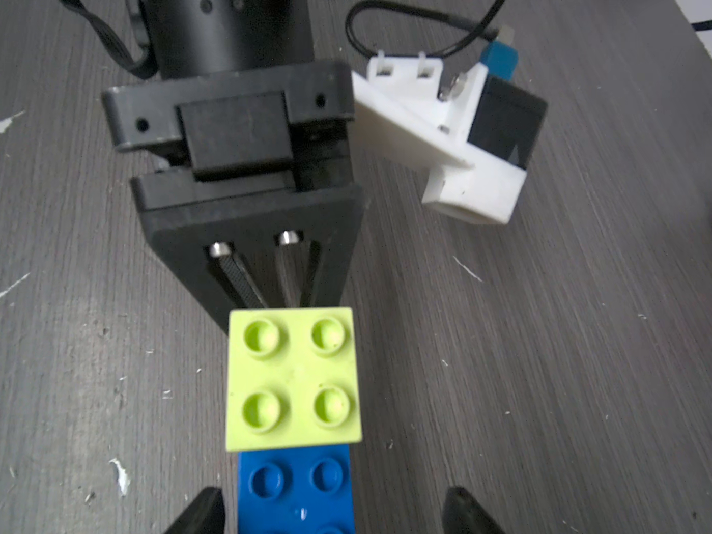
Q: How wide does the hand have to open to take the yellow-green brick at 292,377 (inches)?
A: approximately 1.3 in
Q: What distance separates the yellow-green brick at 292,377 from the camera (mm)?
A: approximately 85 mm
